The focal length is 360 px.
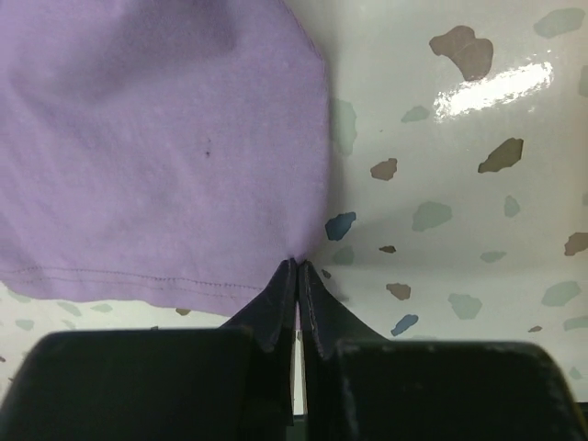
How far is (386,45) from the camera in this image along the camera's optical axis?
0.359 ft

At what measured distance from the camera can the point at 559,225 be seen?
0.412ft

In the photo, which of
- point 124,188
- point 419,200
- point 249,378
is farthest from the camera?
point 124,188

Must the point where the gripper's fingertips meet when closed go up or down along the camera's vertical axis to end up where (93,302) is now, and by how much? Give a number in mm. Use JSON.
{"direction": "down", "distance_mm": 26}

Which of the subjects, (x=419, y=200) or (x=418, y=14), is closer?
(x=418, y=14)

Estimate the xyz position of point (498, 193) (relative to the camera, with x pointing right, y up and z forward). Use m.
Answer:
(0.068, 0.011, 0.125)

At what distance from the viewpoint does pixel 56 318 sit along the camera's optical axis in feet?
0.72

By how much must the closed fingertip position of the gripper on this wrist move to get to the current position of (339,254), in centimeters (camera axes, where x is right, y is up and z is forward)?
(1.7, 0.6, 0.2)

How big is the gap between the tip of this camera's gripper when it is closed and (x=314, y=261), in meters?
0.01

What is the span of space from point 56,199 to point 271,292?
12.3 centimetres

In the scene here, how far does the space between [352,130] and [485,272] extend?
7.7 centimetres

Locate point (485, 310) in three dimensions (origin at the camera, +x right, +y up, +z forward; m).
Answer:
(0.077, -0.035, 0.150)

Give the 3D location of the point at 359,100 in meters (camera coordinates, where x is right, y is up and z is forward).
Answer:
(0.019, 0.042, 0.119)

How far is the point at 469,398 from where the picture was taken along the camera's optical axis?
3.0 centimetres

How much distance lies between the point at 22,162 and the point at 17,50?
0.162 feet

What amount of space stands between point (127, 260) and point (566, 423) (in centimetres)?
18.4

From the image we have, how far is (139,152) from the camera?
0.14 meters

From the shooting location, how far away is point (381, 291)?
0.16 metres

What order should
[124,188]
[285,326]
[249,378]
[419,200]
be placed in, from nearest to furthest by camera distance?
[249,378], [285,326], [419,200], [124,188]

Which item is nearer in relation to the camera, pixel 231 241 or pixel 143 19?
pixel 143 19

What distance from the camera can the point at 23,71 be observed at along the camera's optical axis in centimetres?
13.2

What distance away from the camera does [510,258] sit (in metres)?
0.14

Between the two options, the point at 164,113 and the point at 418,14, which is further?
the point at 164,113

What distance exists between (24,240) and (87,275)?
0.04m

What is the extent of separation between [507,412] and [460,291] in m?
0.13

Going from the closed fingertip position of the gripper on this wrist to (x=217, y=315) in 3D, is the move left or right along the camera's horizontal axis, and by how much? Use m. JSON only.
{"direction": "left", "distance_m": 0.042}

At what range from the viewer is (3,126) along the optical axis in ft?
0.49
